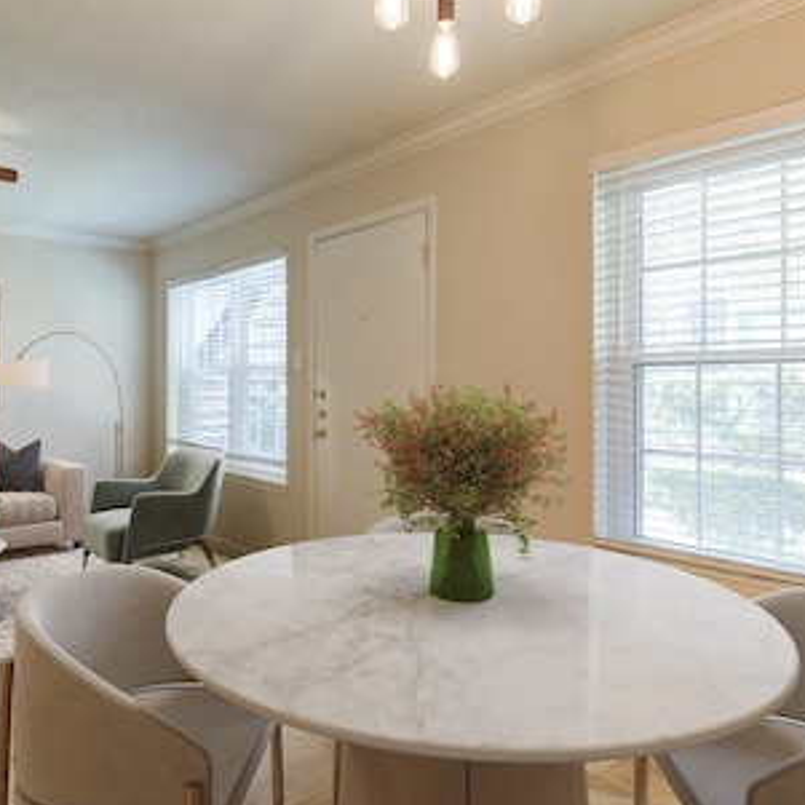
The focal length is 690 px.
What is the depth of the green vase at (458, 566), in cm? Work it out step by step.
Opposite edges: (462, 531), (462, 603)
True size ≈ 14.7 cm
Apparent size = 603 - 531 = 72 px
Distance = focal length × true size / apparent size = 690 × 14.7 / 72 = 140.9 cm
